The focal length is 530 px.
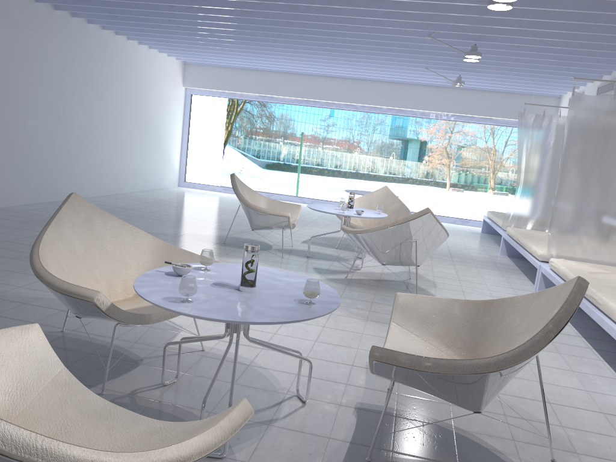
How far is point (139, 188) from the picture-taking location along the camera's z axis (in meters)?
9.48

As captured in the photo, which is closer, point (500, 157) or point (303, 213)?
point (303, 213)

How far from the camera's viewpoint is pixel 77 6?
21.9ft

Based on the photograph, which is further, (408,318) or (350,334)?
(350,334)

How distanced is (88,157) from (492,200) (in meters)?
8.01

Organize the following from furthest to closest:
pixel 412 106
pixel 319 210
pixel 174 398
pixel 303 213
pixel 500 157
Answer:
pixel 500 157
pixel 412 106
pixel 303 213
pixel 319 210
pixel 174 398

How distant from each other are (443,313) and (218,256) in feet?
9.67

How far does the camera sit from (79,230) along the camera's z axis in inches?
106

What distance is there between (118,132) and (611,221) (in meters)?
7.07

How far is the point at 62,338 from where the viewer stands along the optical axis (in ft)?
9.09

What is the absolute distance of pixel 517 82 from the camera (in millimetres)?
8363

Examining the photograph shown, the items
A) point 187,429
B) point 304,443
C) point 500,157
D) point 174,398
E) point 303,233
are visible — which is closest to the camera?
point 187,429

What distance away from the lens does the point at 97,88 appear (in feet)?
25.8

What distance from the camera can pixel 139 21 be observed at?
6911mm

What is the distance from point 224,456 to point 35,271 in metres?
1.12

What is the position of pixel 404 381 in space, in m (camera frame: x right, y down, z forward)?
(0.35, 0.54, 1.91)

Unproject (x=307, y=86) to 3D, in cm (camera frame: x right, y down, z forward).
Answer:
(-1, -273, 1010)

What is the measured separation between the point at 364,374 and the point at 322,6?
3720 mm

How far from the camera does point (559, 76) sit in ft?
23.9

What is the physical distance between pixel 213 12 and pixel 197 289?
494 cm

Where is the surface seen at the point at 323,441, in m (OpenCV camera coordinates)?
(0.06, 0.82, 2.08)

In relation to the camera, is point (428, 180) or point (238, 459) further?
point (428, 180)

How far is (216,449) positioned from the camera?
121cm
